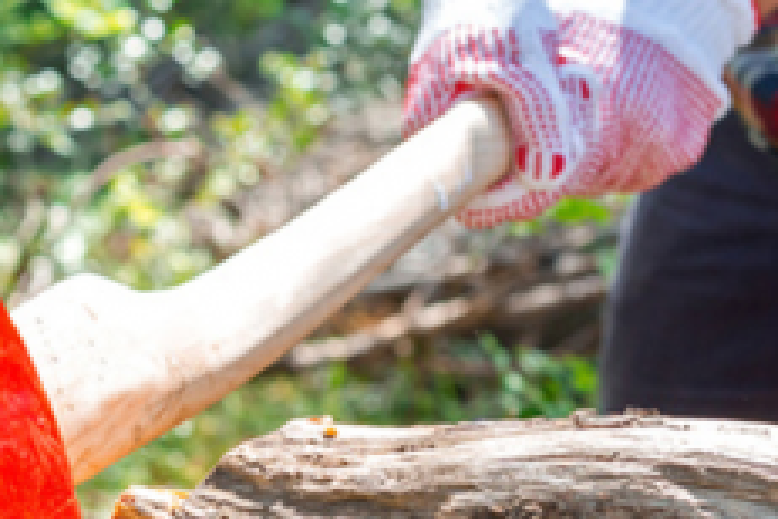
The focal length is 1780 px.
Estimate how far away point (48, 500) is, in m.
0.723
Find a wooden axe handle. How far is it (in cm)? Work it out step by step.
Location: (244, 294)
Endpoints: (55, 409), (510, 136)
Size in the image = √((510 - 55)² + (409 - 136)²) = 531 px
Actual size ≈ 23.7 cm
Depth = focal length × actual size / size in the image = 1780 × 23.7 / 531 = 79.4 cm
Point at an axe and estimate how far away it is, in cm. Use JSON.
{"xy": [116, 389], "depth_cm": 76.8}
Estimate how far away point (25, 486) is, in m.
0.714
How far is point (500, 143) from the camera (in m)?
0.898
